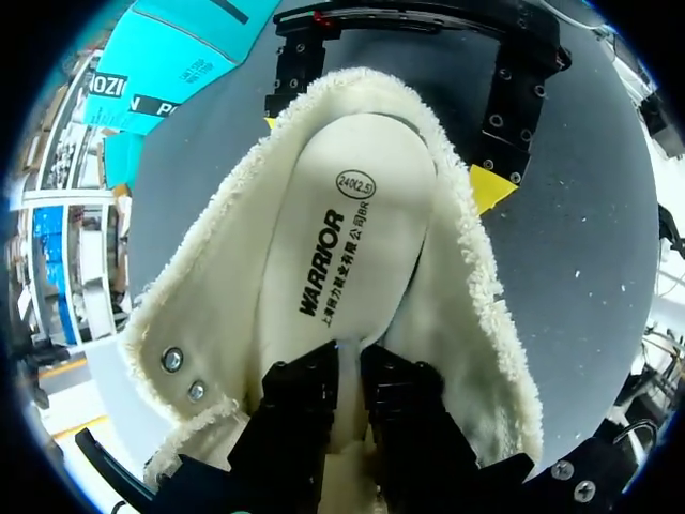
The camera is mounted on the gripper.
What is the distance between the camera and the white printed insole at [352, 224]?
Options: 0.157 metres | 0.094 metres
0.094 metres
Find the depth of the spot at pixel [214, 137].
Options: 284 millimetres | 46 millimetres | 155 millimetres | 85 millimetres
155 millimetres
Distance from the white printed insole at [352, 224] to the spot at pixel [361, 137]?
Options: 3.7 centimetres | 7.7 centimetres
3.7 centimetres
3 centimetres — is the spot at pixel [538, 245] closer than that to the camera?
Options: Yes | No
No
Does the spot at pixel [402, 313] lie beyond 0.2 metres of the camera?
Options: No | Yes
No
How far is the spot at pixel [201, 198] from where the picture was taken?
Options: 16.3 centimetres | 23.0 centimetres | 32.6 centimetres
16.3 centimetres
